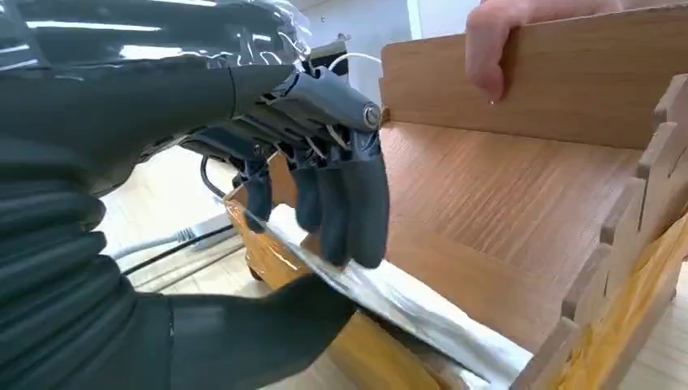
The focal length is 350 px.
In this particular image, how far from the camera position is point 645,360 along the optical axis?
5.94 inches

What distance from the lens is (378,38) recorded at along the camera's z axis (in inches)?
26.63

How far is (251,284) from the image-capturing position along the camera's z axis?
0.828 ft

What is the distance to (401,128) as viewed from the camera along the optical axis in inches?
11.11

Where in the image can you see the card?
(390, 296)

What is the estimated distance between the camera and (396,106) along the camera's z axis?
0.936 ft
